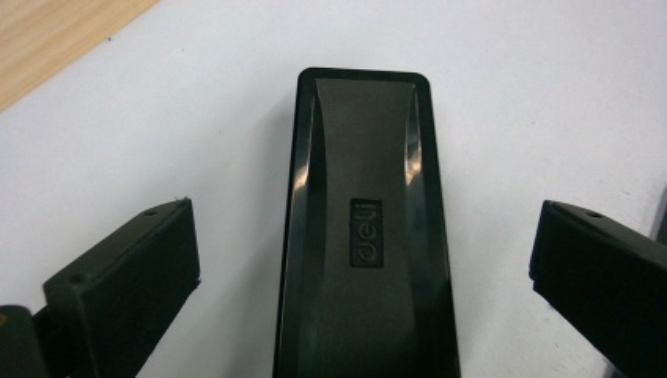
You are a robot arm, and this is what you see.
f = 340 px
What is the distance between the camera and the surface at 128,93?
Answer:
~0.151 metres.
How far back from the lens is the surface at 329,320?
Answer:
~0.089 metres.
Camera distance of the surface at 139,166?
Answer:
~0.137 metres.
Looking at this photo, what's the depth of the surface at 82,90?
Answer:
~0.151 metres.
Report the depth value at the surface at 95,363.
Answer:
~0.055 metres.
How far is the surface at 329,24 from where the picture was taken?
Answer:
~0.174 metres.
Need depth of the surface at 274,178 from the camera.
Answer:
~0.137 metres.
